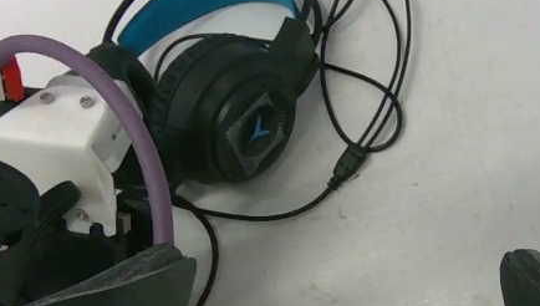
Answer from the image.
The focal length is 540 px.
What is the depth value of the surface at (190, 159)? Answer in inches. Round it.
14 inches
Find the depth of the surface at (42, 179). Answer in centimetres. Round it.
27 centimetres
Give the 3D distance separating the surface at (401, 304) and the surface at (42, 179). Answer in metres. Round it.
0.21 metres
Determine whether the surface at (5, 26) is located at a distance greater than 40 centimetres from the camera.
yep
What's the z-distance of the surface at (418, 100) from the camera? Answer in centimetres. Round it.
37 centimetres
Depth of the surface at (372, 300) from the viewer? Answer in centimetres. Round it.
33 centimetres
